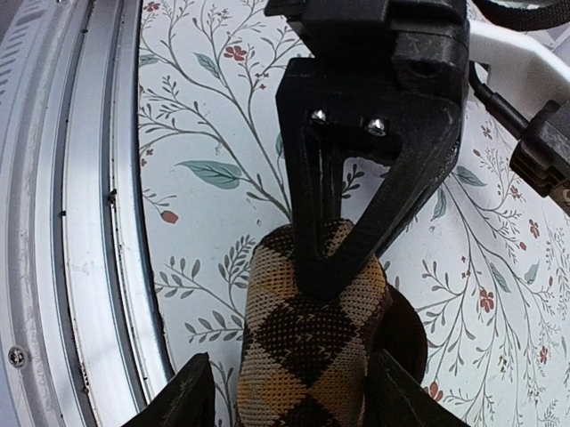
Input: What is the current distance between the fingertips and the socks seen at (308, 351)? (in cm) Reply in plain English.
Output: About 1.1 centimeters straight-line.
